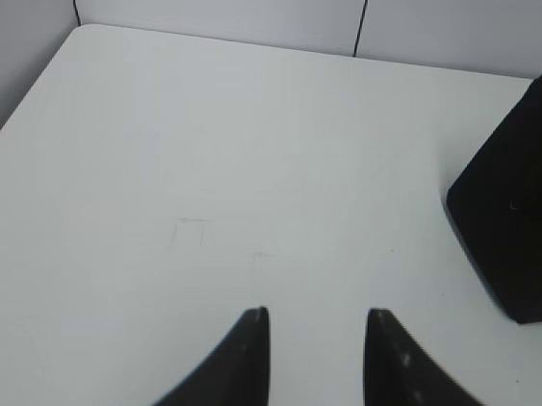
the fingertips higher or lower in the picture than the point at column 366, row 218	lower
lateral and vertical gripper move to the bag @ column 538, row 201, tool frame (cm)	18 right, 5 down
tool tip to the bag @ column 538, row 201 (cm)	32
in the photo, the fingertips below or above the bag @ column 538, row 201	below
